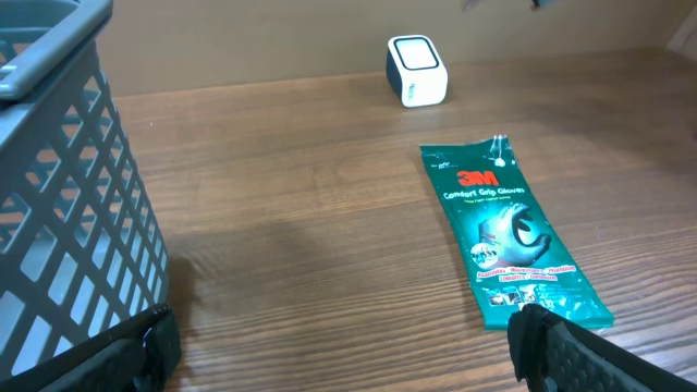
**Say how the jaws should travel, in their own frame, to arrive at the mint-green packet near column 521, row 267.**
It's 7.6in right, 6.8in down and 9.9in forward in the gripper's frame.

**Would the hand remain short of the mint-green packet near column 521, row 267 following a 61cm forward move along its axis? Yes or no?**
No

